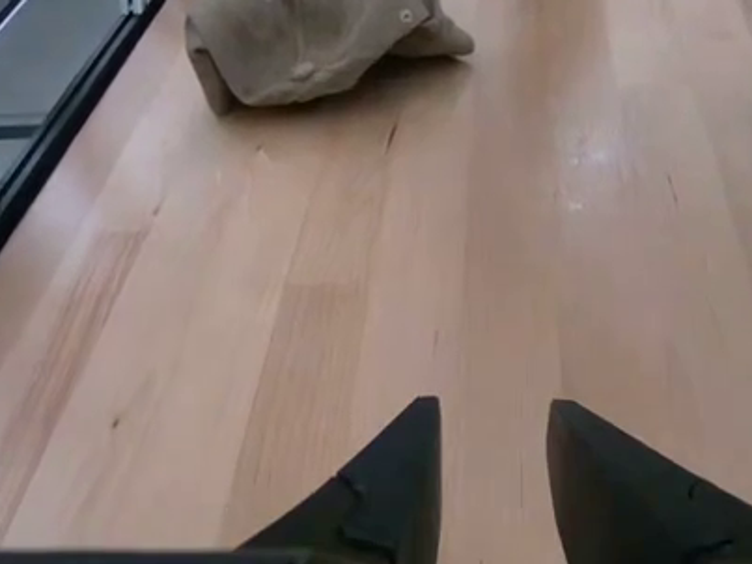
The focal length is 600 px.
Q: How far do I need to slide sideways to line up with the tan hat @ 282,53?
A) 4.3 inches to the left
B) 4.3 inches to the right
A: A
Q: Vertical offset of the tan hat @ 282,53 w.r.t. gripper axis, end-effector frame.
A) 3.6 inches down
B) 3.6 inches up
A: B
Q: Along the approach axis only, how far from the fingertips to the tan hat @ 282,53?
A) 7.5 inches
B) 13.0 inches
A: B
